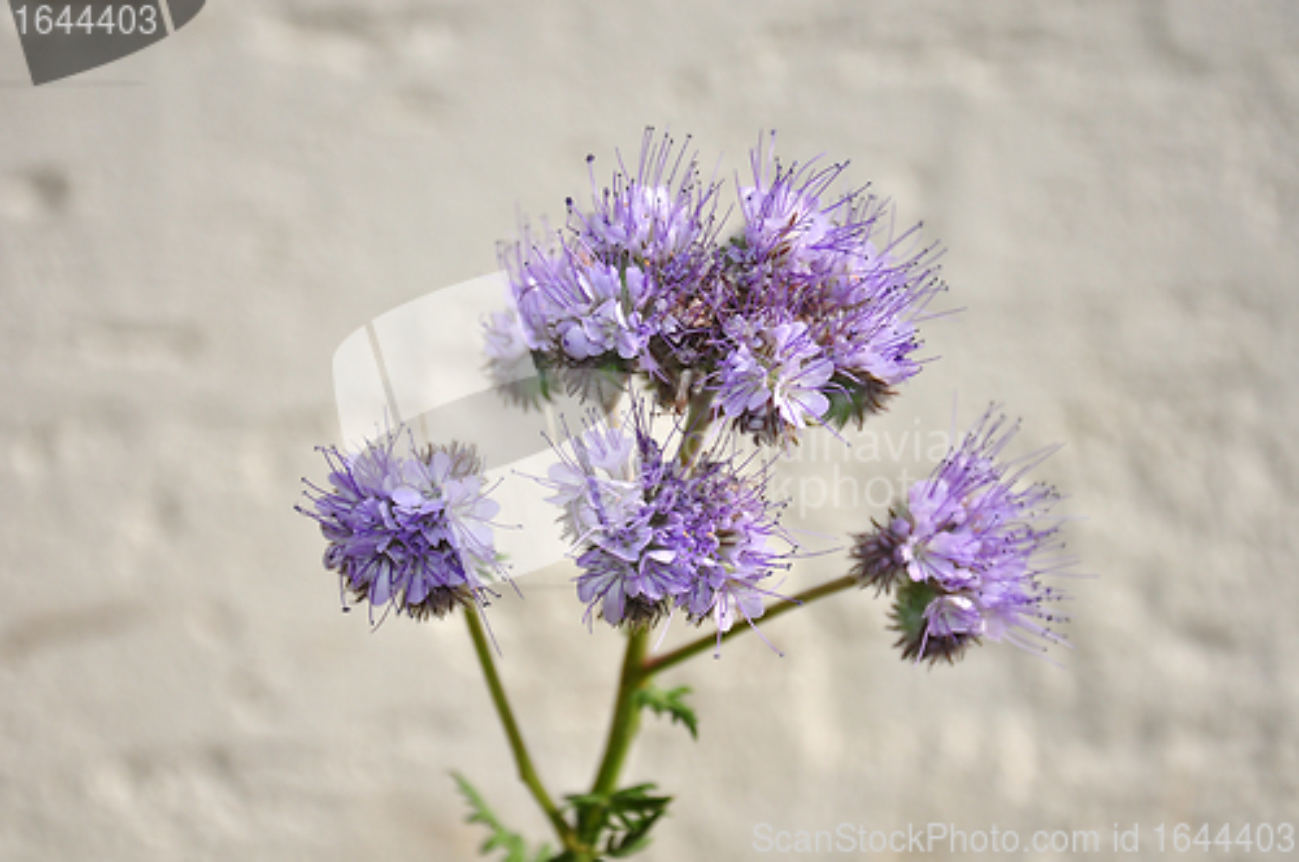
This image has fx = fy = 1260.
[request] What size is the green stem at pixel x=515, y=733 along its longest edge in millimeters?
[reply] 37 mm.
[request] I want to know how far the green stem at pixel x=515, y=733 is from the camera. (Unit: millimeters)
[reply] Close to 179 mm.
